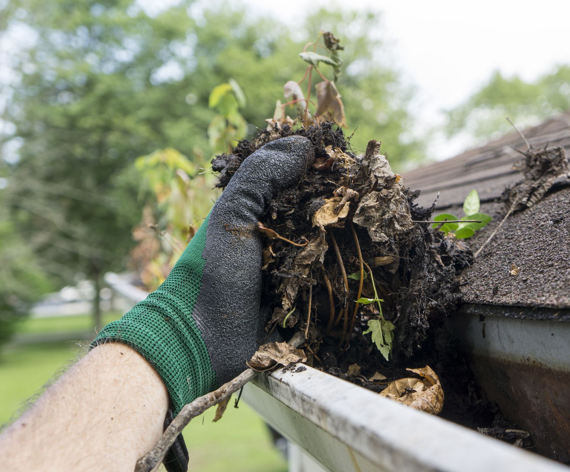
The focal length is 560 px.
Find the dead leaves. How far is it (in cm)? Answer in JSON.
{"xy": [382, 199], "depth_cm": 32.2}
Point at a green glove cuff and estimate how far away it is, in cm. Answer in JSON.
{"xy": [170, 328], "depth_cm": 31.6}
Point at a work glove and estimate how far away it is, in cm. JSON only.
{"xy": [214, 284], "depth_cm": 32.9}
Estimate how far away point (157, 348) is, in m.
0.308
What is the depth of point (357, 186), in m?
0.335
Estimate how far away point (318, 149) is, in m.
0.354
